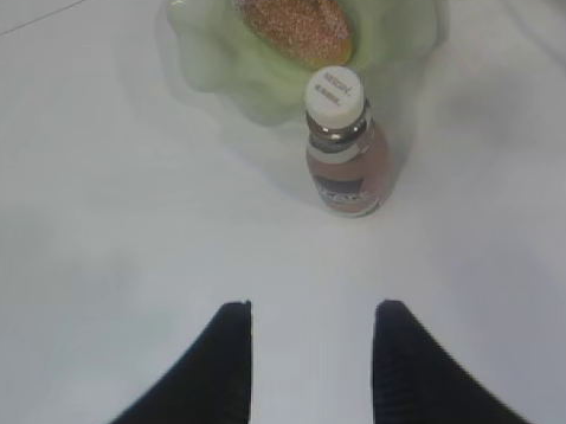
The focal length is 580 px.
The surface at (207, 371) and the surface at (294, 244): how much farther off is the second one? 0.370m
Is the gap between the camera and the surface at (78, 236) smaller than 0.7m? yes
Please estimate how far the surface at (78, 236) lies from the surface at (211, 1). 0.231m
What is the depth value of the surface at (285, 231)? 0.465m
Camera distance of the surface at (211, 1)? 0.503m
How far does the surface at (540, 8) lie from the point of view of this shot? 0.474m
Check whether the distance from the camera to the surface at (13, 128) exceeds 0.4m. yes
